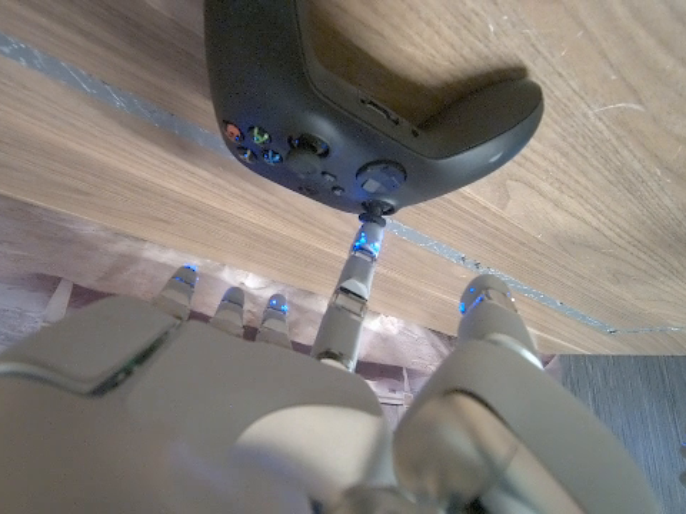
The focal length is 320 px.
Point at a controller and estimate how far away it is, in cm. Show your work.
Location: (312, 133)
Endpoints: (209, 67), (498, 166)
Span in the image = sqrt((498 - 209)^2 + (166 - 67)^2) = 305 px
Actual span ≈ 13.4 cm
Distance from the camera = focal length * actual span / span in the image = 320 * 13.4 / 305 = 14.1 cm
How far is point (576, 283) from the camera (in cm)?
36.0
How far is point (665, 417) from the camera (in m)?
1.346
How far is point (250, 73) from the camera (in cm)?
11.7
